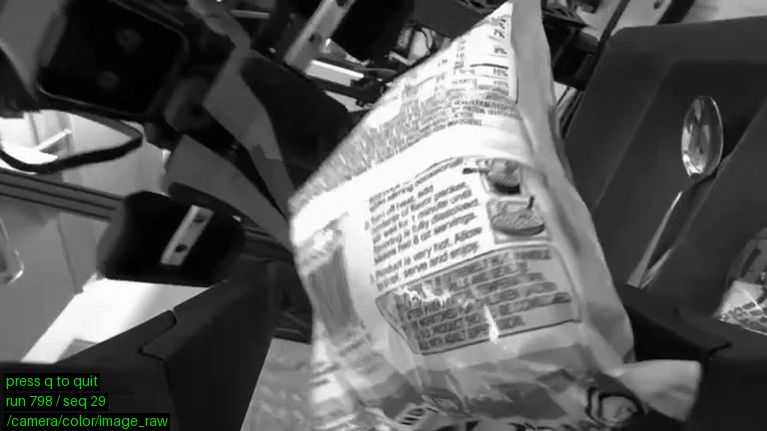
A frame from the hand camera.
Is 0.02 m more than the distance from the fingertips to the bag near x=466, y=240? No.
